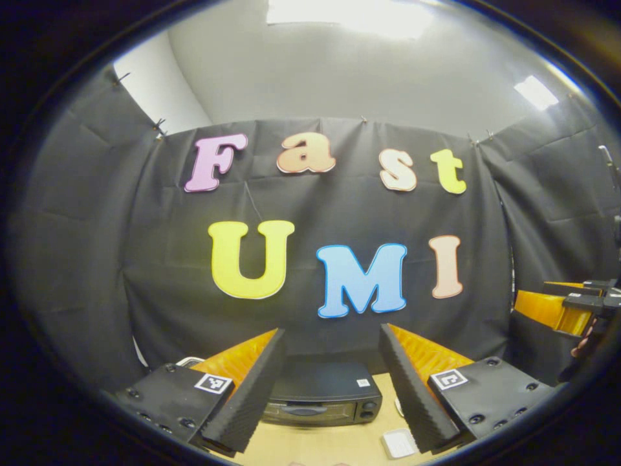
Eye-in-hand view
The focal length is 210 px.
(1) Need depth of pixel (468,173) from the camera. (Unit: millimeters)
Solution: 609 millimeters
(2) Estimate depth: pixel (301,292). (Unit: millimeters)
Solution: 620 millimeters
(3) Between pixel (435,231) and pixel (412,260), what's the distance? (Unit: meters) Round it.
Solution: 0.15 meters
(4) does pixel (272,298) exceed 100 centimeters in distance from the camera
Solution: no
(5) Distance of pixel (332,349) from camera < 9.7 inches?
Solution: no
